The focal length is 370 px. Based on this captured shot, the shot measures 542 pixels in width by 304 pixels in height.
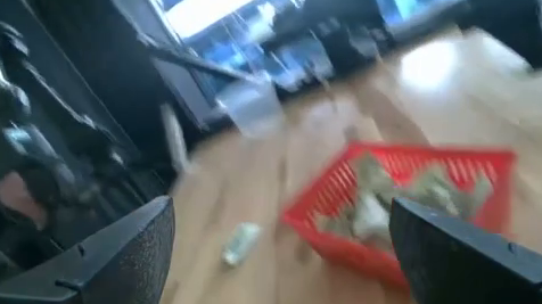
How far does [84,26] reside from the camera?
2627 millimetres

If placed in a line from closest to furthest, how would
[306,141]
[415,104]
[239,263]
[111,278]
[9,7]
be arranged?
[111,278] < [239,263] < [415,104] < [306,141] < [9,7]

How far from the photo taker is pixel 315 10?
67.4cm

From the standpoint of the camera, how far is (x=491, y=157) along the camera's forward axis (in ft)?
0.90

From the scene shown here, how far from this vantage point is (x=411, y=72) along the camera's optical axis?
0.59 m

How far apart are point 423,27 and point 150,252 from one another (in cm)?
73.8

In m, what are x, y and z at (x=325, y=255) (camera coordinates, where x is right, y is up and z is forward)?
(0.047, -0.091, 0.331)

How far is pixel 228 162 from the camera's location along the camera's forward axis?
25.80 inches

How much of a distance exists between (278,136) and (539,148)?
0.38 metres

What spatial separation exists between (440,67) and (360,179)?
0.31m

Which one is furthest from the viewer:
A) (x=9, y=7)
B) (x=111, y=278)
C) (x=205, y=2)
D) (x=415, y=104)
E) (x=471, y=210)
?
(x=205, y=2)

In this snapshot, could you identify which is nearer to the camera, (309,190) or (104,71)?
(309,190)

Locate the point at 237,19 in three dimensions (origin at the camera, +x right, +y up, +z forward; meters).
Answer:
(-0.291, 1.136, 3.160)

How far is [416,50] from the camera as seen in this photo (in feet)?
2.17

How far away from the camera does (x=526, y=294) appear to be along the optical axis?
6.3 cm

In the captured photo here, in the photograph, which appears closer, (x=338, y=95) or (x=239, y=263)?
(x=239, y=263)

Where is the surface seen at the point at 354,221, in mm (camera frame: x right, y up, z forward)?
(69, -57, 311)

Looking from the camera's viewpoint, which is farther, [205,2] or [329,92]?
[205,2]

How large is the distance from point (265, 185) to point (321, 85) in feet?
1.02

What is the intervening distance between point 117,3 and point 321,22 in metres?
0.39

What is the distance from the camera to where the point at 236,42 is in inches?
128.19

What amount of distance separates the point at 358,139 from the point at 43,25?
2826 millimetres

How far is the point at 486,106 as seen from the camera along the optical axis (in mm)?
420
